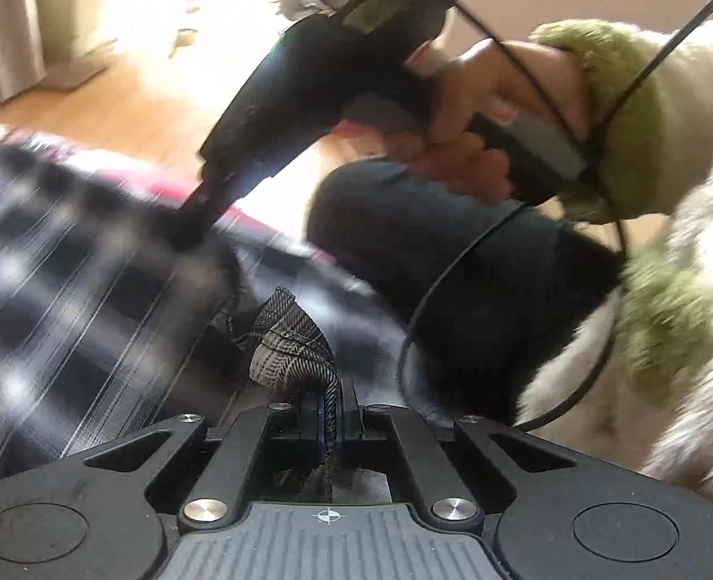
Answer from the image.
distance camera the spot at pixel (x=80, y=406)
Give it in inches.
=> 7.3 inches
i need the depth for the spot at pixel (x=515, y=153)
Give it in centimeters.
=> 19.8 centimeters
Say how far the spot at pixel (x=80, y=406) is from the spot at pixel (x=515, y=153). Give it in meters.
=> 0.268 meters
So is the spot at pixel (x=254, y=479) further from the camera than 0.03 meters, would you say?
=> yes
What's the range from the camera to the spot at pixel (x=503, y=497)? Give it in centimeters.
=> 6.9 centimeters
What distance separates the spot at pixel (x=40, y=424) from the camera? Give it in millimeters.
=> 171 millimeters
